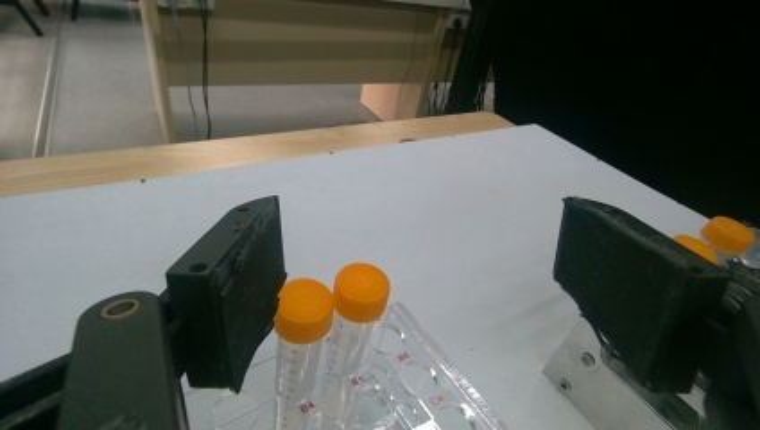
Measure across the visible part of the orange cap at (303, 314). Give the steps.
True size ≈ 2.2 cm
Edges: (303, 278), (303, 343)
Apparent size = 343 - 278 = 65 px
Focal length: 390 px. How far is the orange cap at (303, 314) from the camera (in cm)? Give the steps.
Depth = focal length × true size / apparent size = 390 × 2.2 / 65 = 13.2 cm
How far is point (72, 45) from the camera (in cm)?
255.1
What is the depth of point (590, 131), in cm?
120.7
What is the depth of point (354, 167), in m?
0.450
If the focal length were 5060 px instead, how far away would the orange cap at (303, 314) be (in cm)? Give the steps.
Depth = focal length × true size / apparent size = 5060 × 2.2 / 65 = 171.3 cm
